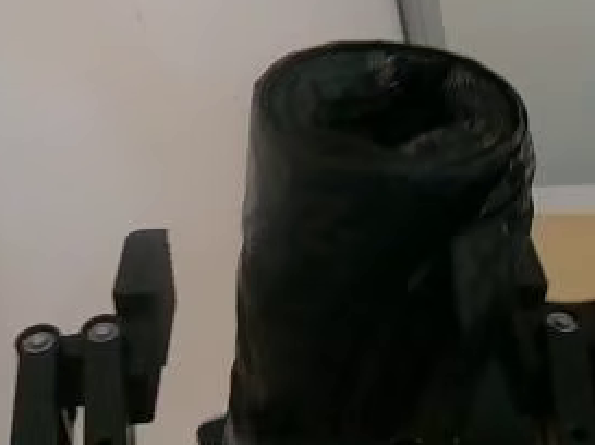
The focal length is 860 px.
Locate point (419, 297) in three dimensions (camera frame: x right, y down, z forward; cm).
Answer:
(1.9, 1.1, 13.3)

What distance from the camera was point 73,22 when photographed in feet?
0.999

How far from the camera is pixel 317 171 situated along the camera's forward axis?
0.123 m

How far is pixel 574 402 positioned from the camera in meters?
0.145

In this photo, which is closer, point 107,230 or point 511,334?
point 511,334

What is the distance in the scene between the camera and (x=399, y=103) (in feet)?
0.487

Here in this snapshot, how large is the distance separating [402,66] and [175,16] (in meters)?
0.253

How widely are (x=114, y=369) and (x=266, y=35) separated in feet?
1.201

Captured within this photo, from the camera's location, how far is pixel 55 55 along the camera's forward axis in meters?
0.295

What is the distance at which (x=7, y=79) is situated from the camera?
0.271 meters

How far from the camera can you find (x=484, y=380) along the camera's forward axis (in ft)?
0.481

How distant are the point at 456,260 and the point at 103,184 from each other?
0.719 feet

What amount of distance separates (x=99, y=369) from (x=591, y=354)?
0.087 m

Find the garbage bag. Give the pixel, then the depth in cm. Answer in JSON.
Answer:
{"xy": [389, 234], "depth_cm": 12.5}

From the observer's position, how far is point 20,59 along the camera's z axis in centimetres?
27.6

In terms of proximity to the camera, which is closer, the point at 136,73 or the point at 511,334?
the point at 511,334

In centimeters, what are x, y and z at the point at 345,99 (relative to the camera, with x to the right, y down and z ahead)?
(0.8, -2.1, 14.6)
